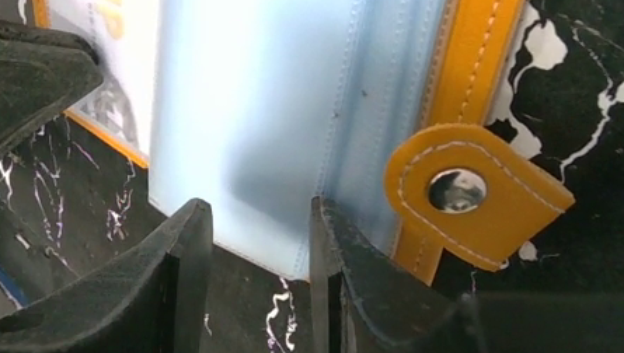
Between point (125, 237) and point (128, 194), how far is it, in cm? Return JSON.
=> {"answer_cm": 2.2}
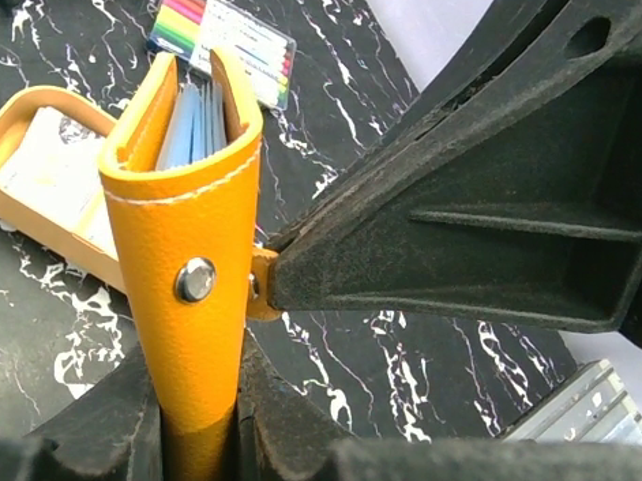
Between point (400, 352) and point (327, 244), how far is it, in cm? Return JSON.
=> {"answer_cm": 43.7}
